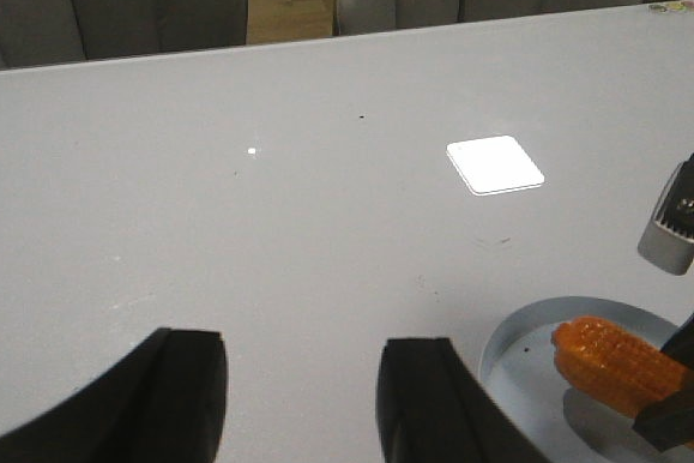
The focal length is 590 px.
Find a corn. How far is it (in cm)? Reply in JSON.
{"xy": [610, 364], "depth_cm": 37.4}
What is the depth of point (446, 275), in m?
0.493
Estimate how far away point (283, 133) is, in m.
0.633
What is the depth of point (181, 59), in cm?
74.3
